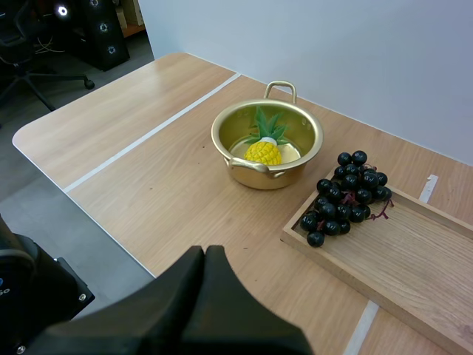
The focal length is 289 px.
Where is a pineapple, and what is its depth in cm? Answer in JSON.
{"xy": [264, 152], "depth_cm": 41.5}
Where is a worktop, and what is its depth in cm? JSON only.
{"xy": [148, 148], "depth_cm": 51.1}
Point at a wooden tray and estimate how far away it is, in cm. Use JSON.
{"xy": [414, 259], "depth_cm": 35.4}
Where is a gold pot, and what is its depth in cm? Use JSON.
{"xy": [292, 172], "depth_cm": 41.0}
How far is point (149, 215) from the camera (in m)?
0.416
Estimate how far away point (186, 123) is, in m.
0.556
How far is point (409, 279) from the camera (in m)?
0.338
